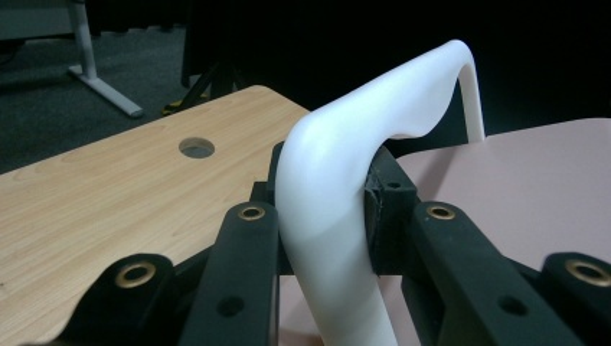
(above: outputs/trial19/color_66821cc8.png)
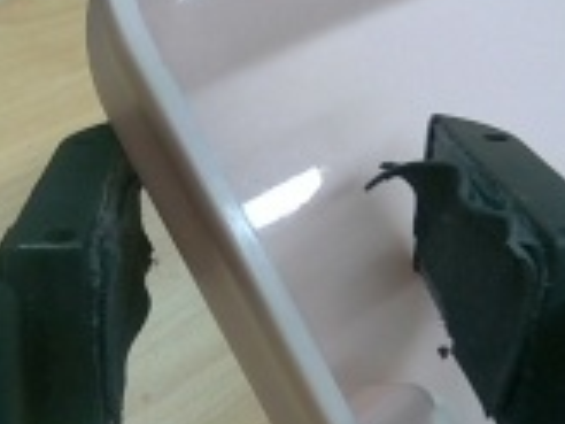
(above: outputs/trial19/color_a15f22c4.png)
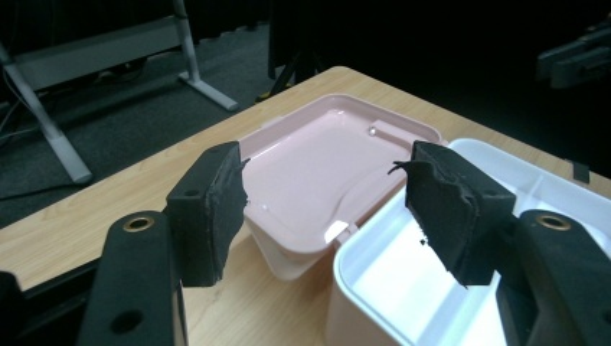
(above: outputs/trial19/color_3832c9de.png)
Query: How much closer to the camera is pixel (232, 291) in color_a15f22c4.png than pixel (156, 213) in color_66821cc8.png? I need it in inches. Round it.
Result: 10 inches
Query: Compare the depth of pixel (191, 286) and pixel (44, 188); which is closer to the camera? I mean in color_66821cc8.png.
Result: pixel (191, 286)
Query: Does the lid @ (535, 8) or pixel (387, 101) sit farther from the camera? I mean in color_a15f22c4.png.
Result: the lid @ (535, 8)
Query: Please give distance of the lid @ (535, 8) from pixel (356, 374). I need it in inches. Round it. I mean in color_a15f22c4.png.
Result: around 4 inches
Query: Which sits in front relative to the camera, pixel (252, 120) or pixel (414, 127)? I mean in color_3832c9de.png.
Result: pixel (414, 127)
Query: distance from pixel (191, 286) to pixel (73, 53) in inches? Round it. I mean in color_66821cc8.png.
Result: around 88 inches
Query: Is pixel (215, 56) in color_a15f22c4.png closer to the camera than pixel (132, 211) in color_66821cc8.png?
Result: yes
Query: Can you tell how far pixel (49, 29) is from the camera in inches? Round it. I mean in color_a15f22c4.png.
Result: around 12 inches
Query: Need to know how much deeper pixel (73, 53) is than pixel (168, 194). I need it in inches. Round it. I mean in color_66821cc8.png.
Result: around 54 inches
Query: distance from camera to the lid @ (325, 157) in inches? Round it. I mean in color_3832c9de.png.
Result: around 14 inches
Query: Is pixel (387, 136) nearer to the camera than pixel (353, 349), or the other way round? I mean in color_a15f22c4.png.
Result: pixel (353, 349)
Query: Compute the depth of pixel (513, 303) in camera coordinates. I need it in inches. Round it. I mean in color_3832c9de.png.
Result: around 3 inches
